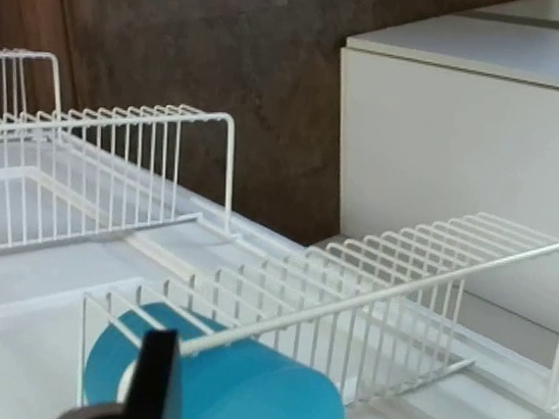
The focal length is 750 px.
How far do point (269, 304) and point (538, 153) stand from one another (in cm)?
67.2

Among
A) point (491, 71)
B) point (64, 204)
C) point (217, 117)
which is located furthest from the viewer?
point (491, 71)

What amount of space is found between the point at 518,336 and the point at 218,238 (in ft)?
2.017

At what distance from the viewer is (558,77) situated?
1057 mm

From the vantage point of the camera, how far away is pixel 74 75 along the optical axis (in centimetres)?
104.6

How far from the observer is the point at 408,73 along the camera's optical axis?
124.5cm

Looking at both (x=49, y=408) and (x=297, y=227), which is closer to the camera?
(x=49, y=408)

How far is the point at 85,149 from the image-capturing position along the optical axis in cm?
88.9

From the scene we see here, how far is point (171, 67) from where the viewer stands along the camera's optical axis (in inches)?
44.91

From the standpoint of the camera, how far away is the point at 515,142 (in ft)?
3.665

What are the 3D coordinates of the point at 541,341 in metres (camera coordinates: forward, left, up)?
(1.093, -0.378, -0.192)

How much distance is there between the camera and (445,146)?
1.217 meters

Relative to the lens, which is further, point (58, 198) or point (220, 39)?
point (220, 39)

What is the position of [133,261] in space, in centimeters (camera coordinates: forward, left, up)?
(61.2, 12.1, -4.3)

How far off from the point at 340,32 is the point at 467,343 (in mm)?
915

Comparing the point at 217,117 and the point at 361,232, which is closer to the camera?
the point at 217,117

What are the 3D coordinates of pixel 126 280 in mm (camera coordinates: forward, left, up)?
(576, 119, -56)

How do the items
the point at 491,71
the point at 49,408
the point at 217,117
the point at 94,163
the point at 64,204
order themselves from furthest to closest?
the point at 491,71, the point at 94,163, the point at 64,204, the point at 217,117, the point at 49,408

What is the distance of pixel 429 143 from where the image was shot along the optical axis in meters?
1.237

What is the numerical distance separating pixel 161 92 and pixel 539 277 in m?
0.627

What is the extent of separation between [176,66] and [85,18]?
16.3cm

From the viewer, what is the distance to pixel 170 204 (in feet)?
2.424

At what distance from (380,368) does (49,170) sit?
486mm
